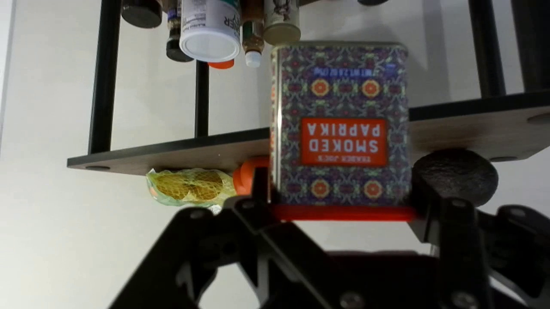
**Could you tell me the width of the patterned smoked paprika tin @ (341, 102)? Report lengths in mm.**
61 millimeters.

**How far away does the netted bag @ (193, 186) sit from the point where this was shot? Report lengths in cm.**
49.6 centimeters.

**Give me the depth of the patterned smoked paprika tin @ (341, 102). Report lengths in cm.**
13.9 centimeters.

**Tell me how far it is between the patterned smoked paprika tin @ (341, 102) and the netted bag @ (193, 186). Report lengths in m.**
0.398 meters.

